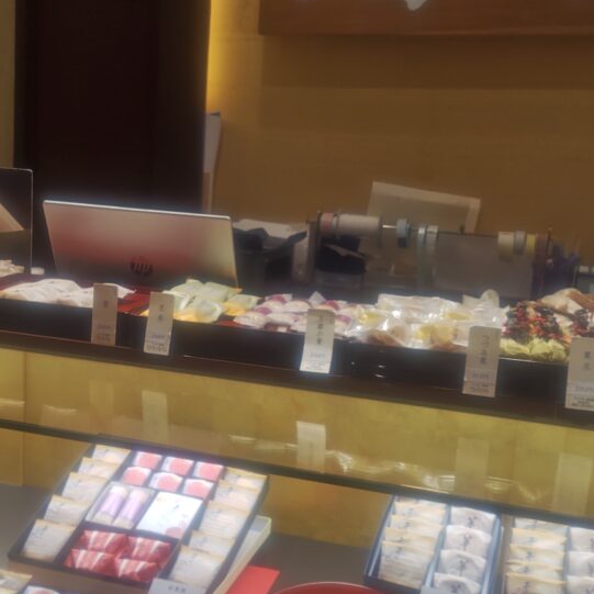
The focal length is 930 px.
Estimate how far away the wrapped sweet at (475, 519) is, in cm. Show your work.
Endpoints: (449, 513), (495, 524)
Real size ≈ 7.0 cm
Size in the image = sqrt((495 - 449)^2 + (524 - 513)^2) = 47 px
Distance = focal length * real size / size in the image = 930 * 7.0 / 47 = 138.5 cm
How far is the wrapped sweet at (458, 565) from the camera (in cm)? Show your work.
Endpoints: (437, 558), (486, 570)
Real size ≈ 7.0 cm
Size in the image = sqrt((486 - 437)^2 + (570 - 558)^2) = 50 px
Distance = focal length * real size / size in the image = 930 * 7.0 / 50 = 130.2 cm
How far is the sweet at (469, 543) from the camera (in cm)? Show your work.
Endpoints: (443, 534), (491, 545)
Real size ≈ 7.1 cm
Size in the image = sqrt((491 - 443)^2 + (545 - 534)^2) = 49 px
Distance = focal length * real size / size in the image = 930 * 7.1 / 49 = 134.8 cm
